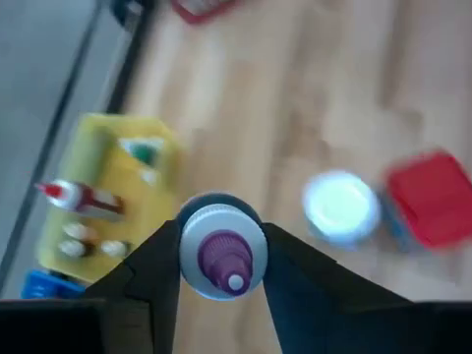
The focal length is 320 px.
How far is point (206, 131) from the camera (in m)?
0.40
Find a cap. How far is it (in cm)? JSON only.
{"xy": [225, 259], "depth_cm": 8.4}
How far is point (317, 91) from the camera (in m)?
0.36
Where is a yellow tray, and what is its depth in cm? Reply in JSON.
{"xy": [99, 165], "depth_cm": 43.7}
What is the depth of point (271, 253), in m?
0.09
